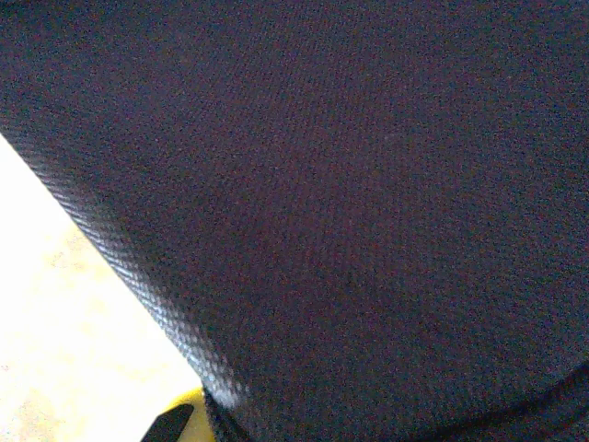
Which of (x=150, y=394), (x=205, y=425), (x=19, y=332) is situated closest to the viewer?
(x=205, y=425)

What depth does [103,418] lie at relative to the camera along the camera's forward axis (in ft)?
0.692

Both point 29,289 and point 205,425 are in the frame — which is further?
point 29,289

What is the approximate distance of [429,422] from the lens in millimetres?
60

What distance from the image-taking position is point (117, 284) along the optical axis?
22.5 cm

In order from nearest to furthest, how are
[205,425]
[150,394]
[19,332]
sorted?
[205,425] < [150,394] < [19,332]

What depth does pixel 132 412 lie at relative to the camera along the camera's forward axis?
8.14 inches

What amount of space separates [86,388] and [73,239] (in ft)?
0.313

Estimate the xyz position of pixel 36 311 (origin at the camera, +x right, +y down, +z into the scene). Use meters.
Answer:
(-0.175, 0.061, 0.238)

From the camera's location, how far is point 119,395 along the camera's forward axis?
21.1 cm

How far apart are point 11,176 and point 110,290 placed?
0.131 m

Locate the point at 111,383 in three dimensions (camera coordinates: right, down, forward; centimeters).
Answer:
(-11.2, 9.8, 21.4)

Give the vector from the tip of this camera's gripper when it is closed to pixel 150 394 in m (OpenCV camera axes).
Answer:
(-0.087, 0.064, 0.113)

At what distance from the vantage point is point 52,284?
0.783ft

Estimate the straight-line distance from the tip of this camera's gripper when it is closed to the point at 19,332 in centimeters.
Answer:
24.1

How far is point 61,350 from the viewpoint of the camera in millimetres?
227

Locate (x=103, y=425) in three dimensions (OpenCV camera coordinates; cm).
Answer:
(-11.5, 12.1, 21.0)

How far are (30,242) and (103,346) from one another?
9.7 cm

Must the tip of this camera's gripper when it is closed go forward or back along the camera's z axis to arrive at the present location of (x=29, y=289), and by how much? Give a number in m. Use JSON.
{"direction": "forward", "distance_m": 0.150}

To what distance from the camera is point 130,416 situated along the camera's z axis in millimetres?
207

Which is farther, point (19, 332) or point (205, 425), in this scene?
point (19, 332)

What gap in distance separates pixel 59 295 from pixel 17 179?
100 millimetres

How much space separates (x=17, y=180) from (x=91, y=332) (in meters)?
0.134

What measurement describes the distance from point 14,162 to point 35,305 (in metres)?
0.112

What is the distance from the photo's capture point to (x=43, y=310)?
0.237 metres
